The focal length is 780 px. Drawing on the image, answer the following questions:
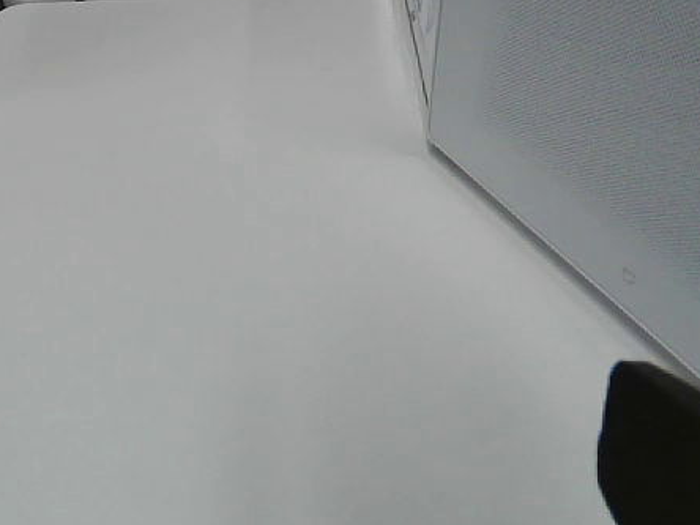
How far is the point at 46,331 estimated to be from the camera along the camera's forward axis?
1.447 ft

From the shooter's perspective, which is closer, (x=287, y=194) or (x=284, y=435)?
(x=284, y=435)

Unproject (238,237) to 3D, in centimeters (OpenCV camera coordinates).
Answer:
(-7.1, -1.6, 49.3)

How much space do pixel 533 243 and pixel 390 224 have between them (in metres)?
0.09

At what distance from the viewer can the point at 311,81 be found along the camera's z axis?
0.60 meters

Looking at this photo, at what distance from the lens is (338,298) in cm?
46.0

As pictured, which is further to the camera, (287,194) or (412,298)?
(287,194)

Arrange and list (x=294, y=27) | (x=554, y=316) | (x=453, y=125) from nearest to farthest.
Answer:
(x=554, y=316) < (x=453, y=125) < (x=294, y=27)

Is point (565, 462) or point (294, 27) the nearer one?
point (565, 462)

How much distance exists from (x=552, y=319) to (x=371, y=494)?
0.15 metres

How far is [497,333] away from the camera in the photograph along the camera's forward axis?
1.460 feet

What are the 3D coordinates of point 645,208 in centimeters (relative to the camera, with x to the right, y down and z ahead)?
(14.4, -2.7, 39.4)

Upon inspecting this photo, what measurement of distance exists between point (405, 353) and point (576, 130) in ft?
0.49

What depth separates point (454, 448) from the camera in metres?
0.40

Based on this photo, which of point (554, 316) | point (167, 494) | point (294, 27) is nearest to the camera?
point (167, 494)

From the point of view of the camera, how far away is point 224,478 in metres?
0.39

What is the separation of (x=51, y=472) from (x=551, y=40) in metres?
0.33

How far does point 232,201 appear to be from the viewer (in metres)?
0.51

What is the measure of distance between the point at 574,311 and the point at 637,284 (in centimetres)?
4.2

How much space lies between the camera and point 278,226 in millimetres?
499

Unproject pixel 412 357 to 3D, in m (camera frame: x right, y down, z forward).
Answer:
(0.034, 0.052, 0.434)

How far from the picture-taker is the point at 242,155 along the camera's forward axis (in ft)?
1.79

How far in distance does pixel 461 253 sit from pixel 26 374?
263mm
